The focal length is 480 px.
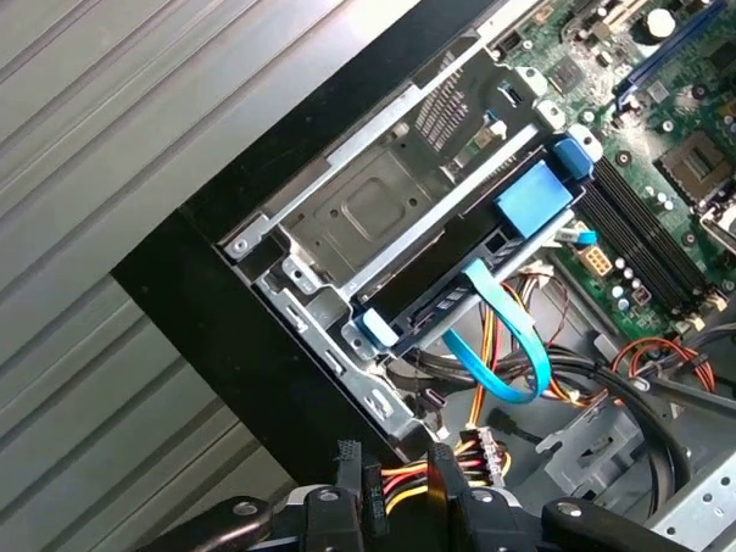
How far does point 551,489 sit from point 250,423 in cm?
23.3

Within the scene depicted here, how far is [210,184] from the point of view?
0.176m

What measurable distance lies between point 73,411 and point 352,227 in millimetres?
245

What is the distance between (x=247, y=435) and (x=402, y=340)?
0.201 m

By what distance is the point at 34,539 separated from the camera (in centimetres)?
34.7

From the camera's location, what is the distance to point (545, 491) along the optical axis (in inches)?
12.69

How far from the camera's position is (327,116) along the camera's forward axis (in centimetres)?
17.8

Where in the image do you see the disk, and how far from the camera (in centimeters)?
(446, 268), 20.1 centimeters

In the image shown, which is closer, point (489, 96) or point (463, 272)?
point (463, 272)

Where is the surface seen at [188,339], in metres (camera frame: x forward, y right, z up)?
(0.176, -0.066, -0.023)

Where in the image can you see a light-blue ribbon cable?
(535,356)

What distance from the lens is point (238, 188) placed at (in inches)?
6.95

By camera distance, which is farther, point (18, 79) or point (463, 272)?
point (18, 79)

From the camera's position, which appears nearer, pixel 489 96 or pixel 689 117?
pixel 489 96

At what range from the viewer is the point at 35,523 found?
34.7 centimetres

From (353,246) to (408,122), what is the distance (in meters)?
0.096

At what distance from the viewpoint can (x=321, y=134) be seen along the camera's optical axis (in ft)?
0.584

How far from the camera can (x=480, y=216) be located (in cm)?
20.1

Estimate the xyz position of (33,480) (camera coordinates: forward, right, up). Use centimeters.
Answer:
(34.8, -24.5, -15.0)
